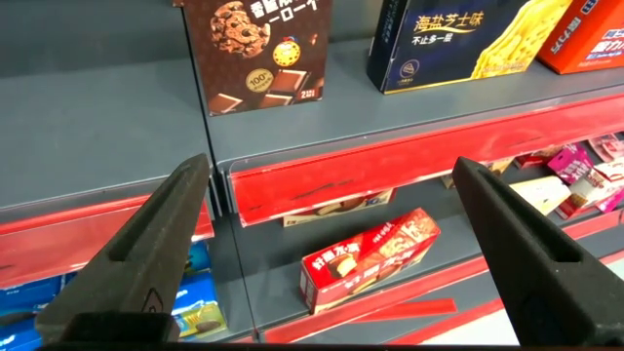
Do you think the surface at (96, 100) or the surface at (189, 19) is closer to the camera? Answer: The surface at (189, 19).
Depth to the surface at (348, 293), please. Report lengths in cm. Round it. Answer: It's about 51 cm away.
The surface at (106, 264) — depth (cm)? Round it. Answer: Its depth is about 7 cm.
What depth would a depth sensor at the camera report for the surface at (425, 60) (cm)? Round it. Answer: Maybe 23 cm.
